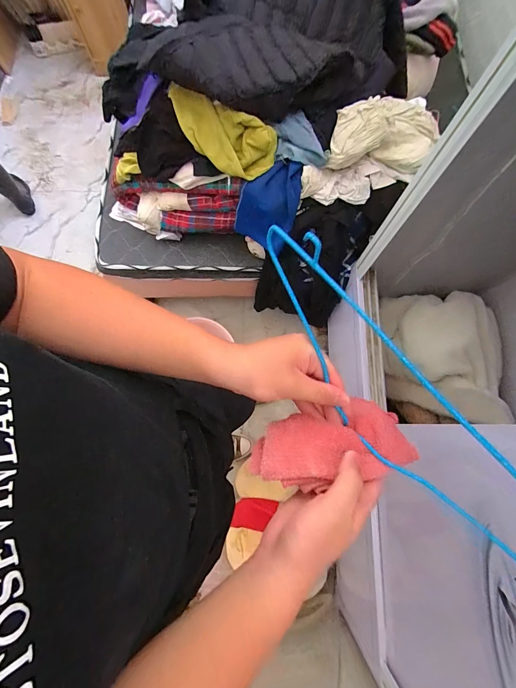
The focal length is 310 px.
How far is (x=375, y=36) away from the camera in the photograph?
2.828 feet

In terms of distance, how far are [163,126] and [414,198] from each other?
71.3 cm

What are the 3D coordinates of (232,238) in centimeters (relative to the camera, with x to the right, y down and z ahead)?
(-9.0, -36.8, 109.6)

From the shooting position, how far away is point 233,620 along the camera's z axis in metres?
0.270

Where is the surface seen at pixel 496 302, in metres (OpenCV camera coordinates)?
(0.845, -0.146, 1.112)

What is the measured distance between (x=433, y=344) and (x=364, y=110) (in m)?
0.720

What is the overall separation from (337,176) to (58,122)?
1.697 m

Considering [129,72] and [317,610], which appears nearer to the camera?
[129,72]

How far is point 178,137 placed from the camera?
2.900 ft

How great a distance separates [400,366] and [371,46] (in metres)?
0.960

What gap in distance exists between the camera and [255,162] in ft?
2.855

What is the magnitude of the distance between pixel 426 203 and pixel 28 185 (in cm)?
185.8

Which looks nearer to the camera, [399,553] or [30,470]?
[30,470]

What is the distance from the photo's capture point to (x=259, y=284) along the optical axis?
132.7cm

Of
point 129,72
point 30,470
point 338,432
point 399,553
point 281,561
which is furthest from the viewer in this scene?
point 399,553

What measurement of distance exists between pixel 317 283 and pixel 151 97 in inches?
28.80

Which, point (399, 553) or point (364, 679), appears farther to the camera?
point (399, 553)

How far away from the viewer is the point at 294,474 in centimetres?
32.6

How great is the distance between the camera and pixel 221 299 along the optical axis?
4.601 ft

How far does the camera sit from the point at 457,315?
1019 millimetres

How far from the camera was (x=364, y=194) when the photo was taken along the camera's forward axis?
90.7cm

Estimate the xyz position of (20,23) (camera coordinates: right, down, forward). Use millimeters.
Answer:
(-1253, -1687, 1652)

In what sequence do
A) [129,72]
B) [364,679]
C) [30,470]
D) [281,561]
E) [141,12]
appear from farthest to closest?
[141,12] > [129,72] > [364,679] > [281,561] > [30,470]
